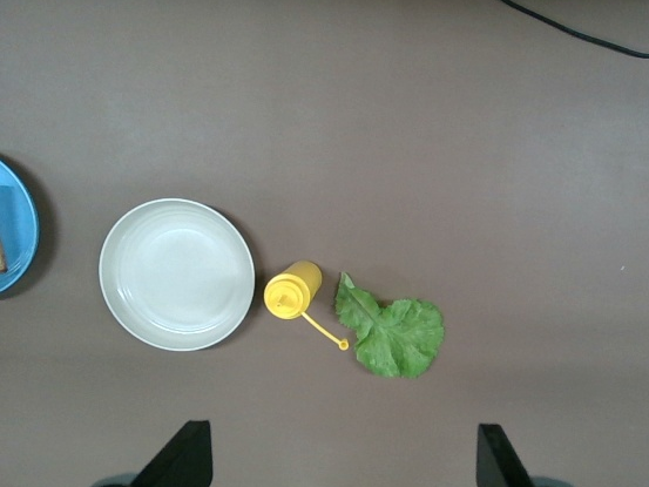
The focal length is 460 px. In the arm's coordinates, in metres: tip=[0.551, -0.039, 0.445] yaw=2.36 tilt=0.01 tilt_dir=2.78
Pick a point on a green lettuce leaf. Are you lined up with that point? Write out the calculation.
Green lettuce leaf: pixel (400, 337)
Going straight down, the gripper lands at: (363, 277)
Offset right in the image ~ 0.048 m
Offset up in the image ~ -0.079 m
Image right, in the arm's axes = (cos(yaw), sin(yaw)) = (cos(2.36), sin(2.36)) = (-0.710, 0.704)
Image up, in the arm's axes = (-sin(yaw), cos(yaw)) = (-0.704, -0.710)
Move = offset right * image right + offset up * image up = 0.048 * (-0.710, 0.704) + (-0.079) * (-0.704, -0.710) = (0.022, 0.090) m
New position = tip + move = (0.551, -0.039) + (0.022, 0.090) = (0.573, 0.051) m
Distance to move = sqrt(0.022**2 + 0.090**2) = 0.093 m
Lined up (within 0.02 m)? 0.093 >= 0.02, so no
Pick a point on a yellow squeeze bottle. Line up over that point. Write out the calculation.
Yellow squeeze bottle: pixel (290, 291)
Going straight down, the gripper lands at: (363, 277)
Offset right in the image ~ -0.070 m
Offset up in the image ~ 0.007 m (measured parallel to the ground, though from here the point appears below the landing spot)
Image right, in the arm's axes = (cos(yaw), sin(yaw)) = (cos(2.36), sin(2.36)) = (-0.710, 0.704)
Image up, in the arm's axes = (-sin(yaw), cos(yaw)) = (-0.704, -0.710)
Move = offset right * image right + offset up * image up = -0.070 * (-0.710, 0.704) + 0.007 * (-0.704, -0.710) = (0.045, -0.054) m
New position = tip + move = (0.551, -0.039) + (0.045, -0.054) = (0.596, -0.093) m
Distance to move = sqrt(0.045**2 + (-0.054)**2) = 0.070 m
Lined up before moving (within 0.02 m)? 0.070 >= 0.02, so no
